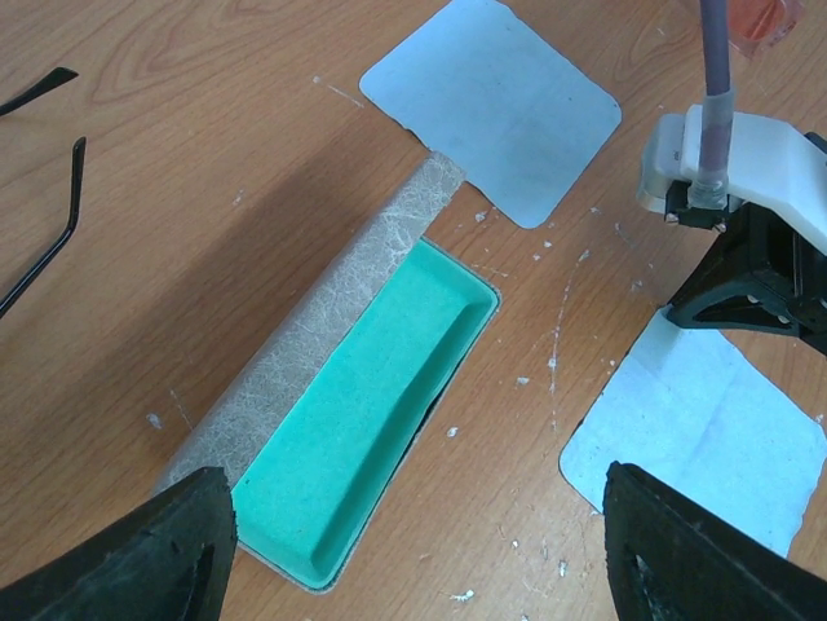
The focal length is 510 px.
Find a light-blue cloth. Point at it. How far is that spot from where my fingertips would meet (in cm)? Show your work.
Where the fingertips would meet: at (416, 497), depth ≈ 9.5 cm
Light-blue cloth: at (486, 93), depth ≈ 32.4 cm
Forward = object depth − fingertip depth = 32.4 − 9.5 = 22.9 cm
Right of the fingertips ≈ 4.8 cm
Down from the fingertips ≈ -17.5 cm
Distance = √(forward² + right² + down²) = √(22.9² + 4.8² + (-17.5)²) = 29.2 cm
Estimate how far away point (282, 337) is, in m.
0.160
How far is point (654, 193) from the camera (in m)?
0.219
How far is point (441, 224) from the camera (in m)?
0.285
